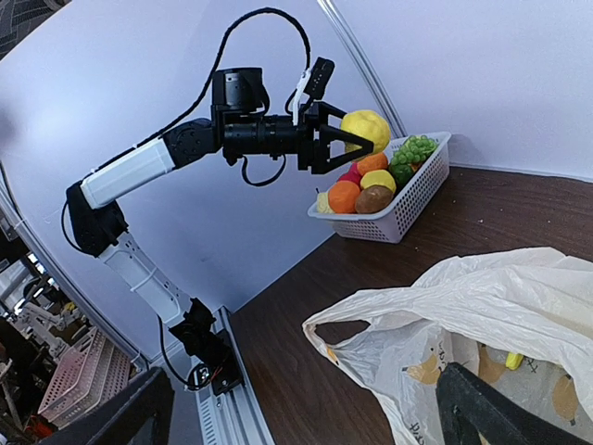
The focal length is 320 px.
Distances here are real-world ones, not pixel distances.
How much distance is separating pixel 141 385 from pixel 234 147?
389 mm

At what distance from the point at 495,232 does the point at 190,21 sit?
2.700 ft

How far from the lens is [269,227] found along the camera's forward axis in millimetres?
825

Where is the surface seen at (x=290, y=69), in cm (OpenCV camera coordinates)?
(-2.7, -40.1, 76.9)

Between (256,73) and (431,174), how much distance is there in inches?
17.73

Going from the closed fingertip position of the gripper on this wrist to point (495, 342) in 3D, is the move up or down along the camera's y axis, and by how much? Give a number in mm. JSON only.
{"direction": "down", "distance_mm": 45}

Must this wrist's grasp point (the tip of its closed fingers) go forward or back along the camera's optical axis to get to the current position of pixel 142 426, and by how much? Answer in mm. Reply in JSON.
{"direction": "back", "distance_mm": 20}

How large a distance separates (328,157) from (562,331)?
335mm

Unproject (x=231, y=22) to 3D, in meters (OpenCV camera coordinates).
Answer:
(-0.178, -0.505, 0.681)

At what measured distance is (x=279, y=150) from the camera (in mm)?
435

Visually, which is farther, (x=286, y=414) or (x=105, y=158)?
(x=105, y=158)

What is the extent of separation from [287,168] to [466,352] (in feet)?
2.038

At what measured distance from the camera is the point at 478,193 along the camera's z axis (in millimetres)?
606

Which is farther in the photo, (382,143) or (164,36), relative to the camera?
(164,36)

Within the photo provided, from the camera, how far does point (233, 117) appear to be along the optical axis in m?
0.421

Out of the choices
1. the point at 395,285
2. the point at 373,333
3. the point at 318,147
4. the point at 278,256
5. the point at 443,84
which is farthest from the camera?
the point at 278,256

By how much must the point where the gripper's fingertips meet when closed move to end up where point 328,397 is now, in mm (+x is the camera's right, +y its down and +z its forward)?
(39, 207, 322)

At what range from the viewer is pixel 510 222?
0.482m

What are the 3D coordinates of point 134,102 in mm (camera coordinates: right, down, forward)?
(-393, -280, 639)

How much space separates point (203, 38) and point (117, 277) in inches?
25.11

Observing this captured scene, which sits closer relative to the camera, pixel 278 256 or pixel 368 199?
pixel 368 199

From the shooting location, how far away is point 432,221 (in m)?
0.629

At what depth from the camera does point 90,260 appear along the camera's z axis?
664mm

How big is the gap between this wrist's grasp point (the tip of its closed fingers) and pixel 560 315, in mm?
254

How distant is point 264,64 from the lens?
2.422ft

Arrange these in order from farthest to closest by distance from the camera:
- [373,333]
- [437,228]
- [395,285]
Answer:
[437,228] → [395,285] → [373,333]

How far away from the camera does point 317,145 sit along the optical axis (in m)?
0.406
